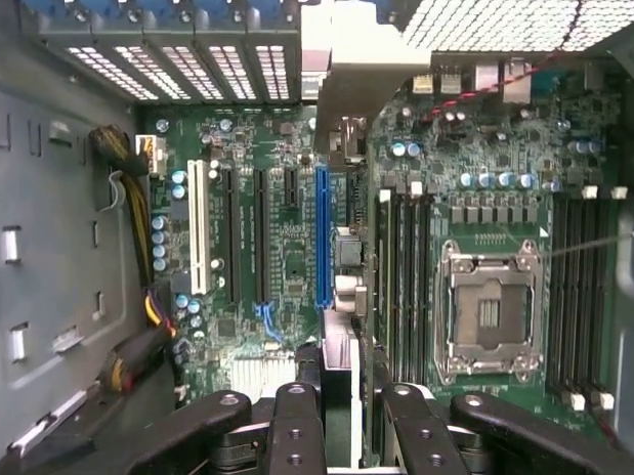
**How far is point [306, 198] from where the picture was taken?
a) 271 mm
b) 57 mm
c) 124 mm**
a)

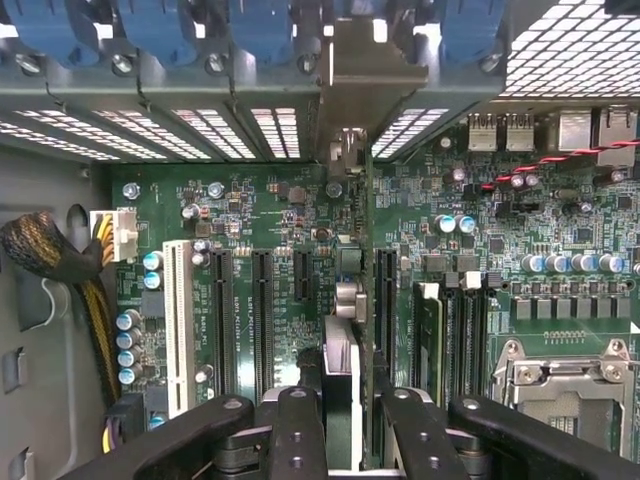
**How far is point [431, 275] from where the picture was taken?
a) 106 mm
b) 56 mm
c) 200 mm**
c)

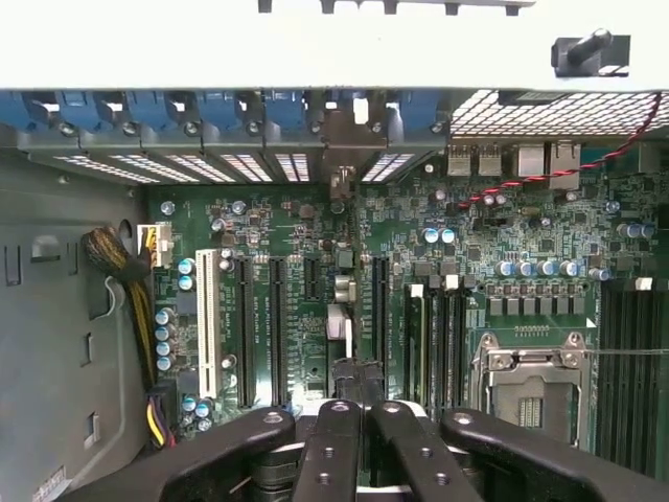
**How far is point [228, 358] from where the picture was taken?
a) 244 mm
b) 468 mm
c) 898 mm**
a)

